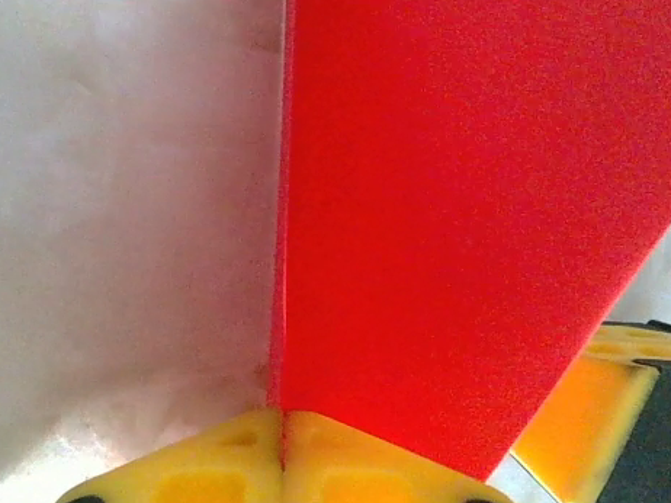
sensor-to-paper plane seen at column 478, row 196 distance: 10.8 centimetres
the spot at column 212, row 323 z distance from camera: 11.2 centimetres
the spot at column 177, row 149 depth (from camera): 9.9 centimetres
the spot at column 188, row 131 depth: 10.0 centimetres
depth reading for the spot at column 429, row 106: 10.4 centimetres
the spot at column 339, row 194 z-depth: 10.4 centimetres
the spot at column 501, row 32 depth (from camera): 10.4 centimetres
